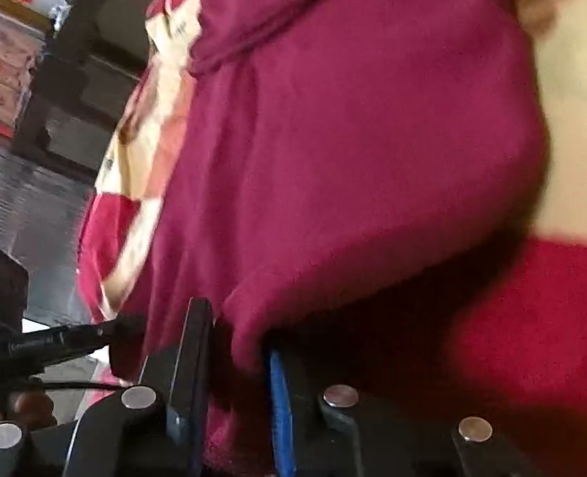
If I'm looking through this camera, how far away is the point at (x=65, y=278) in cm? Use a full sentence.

The camera's distance to the point at (x=65, y=278) comes out to 232.3 cm.

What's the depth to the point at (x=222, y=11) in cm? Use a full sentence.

Seen from the camera, the point at (x=222, y=11) lies at a depth of 38.9 cm.

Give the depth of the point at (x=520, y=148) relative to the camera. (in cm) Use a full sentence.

The distance between the lens and the point at (x=520, y=148) is 13.6 cm.

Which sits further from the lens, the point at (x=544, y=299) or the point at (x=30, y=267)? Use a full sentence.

From the camera's viewpoint, the farther of the point at (x=30, y=267) and the point at (x=544, y=299) is the point at (x=30, y=267).

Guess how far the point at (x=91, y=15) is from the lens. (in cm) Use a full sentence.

The camera is separated from the point at (x=91, y=15) by 155.7 cm.

